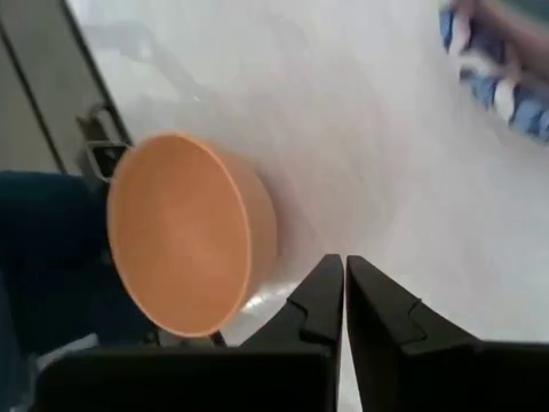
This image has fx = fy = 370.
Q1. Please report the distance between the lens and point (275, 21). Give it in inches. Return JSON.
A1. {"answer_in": 13.0}

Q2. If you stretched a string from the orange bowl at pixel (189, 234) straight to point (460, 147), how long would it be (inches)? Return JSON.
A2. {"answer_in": 9.3}

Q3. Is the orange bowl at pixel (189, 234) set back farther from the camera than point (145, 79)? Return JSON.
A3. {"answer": false}

